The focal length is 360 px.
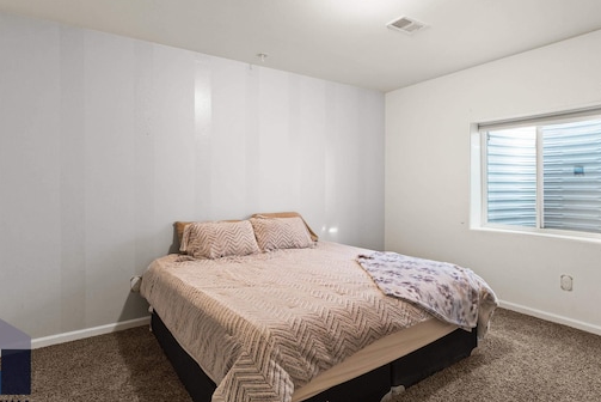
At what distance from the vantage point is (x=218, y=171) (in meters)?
3.46

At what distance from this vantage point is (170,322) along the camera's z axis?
2265mm

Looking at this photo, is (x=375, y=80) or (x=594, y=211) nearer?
(x=594, y=211)

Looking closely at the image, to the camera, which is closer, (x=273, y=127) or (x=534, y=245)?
(x=534, y=245)

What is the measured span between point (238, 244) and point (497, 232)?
2.49m

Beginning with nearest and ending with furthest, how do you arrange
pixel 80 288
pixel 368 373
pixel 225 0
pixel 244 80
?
pixel 368 373, pixel 225 0, pixel 80 288, pixel 244 80

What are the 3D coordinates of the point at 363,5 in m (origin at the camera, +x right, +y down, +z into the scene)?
(0.43, -1.34, 2.40)

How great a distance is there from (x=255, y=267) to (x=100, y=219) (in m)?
1.32

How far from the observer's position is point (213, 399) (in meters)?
1.51

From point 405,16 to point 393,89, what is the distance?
6.48ft

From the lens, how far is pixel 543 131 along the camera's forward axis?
3.26 metres

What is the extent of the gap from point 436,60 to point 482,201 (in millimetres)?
1558

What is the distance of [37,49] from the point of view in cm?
269

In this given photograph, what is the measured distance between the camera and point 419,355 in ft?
6.85

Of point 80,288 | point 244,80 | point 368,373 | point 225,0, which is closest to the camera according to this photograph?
point 368,373

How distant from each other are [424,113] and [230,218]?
2.50m

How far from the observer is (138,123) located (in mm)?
3074

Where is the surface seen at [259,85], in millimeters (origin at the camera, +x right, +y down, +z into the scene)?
(-409, -1179, 3664)

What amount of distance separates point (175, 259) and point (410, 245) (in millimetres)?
2723

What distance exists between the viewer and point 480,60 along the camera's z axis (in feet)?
11.1

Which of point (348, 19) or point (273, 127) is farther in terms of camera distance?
point (273, 127)

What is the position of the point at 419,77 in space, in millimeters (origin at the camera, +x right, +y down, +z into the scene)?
(1351, -1398, 3946)

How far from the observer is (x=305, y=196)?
4.02 m
